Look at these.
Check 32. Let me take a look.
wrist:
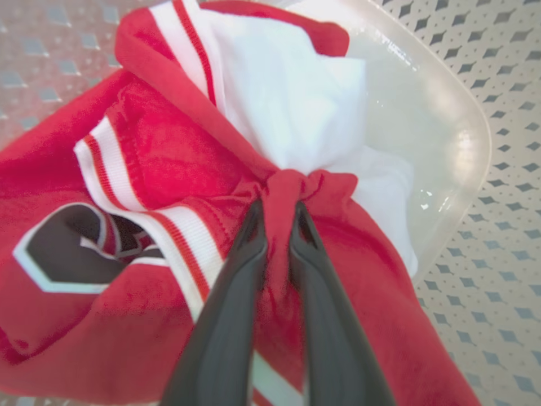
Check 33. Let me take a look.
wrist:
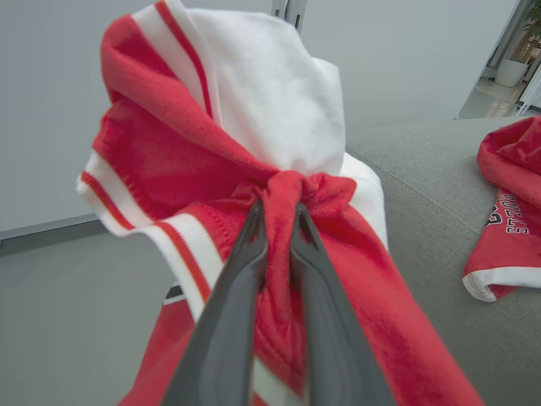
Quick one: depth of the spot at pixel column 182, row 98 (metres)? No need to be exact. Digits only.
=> 0.08
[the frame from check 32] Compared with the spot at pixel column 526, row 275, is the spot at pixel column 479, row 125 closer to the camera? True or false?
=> false
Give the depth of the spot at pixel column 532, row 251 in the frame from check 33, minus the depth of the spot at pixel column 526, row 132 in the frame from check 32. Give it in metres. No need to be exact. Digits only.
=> 0.15
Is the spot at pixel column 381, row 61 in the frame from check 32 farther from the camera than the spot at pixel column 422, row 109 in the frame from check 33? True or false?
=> false
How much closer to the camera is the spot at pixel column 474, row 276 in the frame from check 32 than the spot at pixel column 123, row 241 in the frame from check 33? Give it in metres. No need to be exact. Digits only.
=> 0.48
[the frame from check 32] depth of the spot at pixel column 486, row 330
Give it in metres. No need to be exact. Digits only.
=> 0.14
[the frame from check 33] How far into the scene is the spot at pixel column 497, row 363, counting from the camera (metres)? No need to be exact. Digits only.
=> 0.31
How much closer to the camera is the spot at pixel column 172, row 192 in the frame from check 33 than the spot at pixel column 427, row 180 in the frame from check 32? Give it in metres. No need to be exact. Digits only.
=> 0.08
